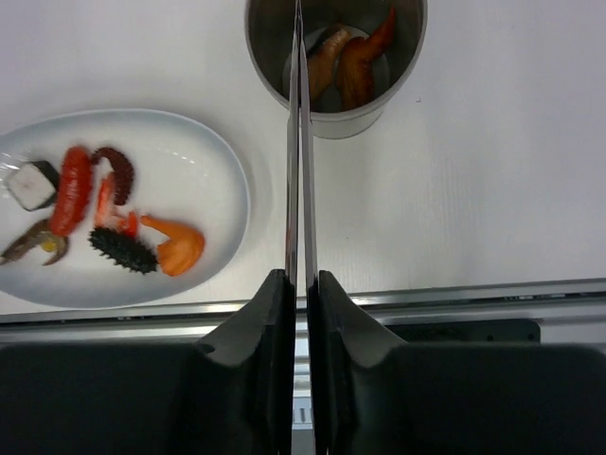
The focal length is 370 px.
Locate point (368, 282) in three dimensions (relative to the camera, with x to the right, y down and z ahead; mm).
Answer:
(65, 53, 387)

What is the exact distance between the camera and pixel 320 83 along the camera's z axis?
342 millimetres

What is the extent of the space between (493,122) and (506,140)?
21 mm

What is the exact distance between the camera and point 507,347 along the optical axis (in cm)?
3.5

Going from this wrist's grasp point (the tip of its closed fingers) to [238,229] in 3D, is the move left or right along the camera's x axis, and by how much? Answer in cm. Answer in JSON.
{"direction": "left", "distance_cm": 6.5}

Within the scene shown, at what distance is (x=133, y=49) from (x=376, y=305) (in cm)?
36.1

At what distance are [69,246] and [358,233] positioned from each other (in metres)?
0.312

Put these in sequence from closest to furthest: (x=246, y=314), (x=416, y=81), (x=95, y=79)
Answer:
1. (x=246, y=314)
2. (x=416, y=81)
3. (x=95, y=79)

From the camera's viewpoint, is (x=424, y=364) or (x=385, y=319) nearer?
(x=424, y=364)

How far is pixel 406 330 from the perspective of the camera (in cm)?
38.3

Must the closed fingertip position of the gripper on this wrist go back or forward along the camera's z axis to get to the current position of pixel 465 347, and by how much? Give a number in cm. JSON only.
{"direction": "back", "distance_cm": 11.4}

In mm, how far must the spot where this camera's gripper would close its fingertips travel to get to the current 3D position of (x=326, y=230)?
234

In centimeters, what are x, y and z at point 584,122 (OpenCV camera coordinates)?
(26.2, -10.2, 34.5)

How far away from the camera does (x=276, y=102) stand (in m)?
0.365

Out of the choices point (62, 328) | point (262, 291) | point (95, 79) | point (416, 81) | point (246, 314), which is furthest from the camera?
point (62, 328)

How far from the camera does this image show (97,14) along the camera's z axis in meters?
0.366

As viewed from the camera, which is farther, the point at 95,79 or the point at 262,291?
the point at 95,79

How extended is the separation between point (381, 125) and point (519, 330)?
0.813ft

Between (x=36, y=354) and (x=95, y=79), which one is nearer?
(x=36, y=354)

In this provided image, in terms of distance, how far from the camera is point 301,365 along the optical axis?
40.2cm

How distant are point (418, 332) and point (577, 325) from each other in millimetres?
163

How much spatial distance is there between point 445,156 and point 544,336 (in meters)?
0.214

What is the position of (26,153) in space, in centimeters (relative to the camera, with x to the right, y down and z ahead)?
(-28.9, -8.1, 37.7)

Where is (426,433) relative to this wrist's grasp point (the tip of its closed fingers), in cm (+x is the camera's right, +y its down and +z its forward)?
(1.3, 0.0, -11.4)

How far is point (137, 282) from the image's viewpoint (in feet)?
1.283

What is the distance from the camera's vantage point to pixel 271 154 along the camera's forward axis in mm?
373

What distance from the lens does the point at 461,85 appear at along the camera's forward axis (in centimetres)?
34.9
